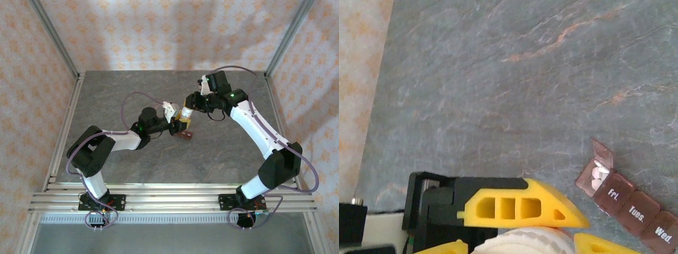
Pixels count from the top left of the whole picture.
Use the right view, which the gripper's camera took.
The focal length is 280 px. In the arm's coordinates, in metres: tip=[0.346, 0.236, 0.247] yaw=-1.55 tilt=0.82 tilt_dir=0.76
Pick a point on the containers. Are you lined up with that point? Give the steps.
Containers: at (631, 205)
Spot straight below the gripper: (526, 249)
Gap right in the picture ≈ -0.023 m, after correcting for the viewing angle (in raw pixels, the point is right of the landing spot)
Gap up in the picture ≈ -0.004 m
Picture right, in the arm's axes = (cos(yaw), sin(yaw)) = (cos(-1.55), sin(-1.55)) = (0.021, -1.000)
Picture up, in the arm's axes = (-sin(yaw), cos(yaw)) = (1.000, 0.021)
Move = gap right * picture right + gap up * picture up = -0.023 * (0.021, -1.000) + (-0.004) * (1.000, 0.021) = (-0.004, 0.023) m
Goal = tip + move = (0.346, 0.236) + (-0.004, 0.023) = (0.342, 0.259) m
Length of the move = sqrt((-0.004)^2 + 0.023^2) = 0.023 m
Lined up (within 0.02 m)? 0.023 >= 0.02, so no
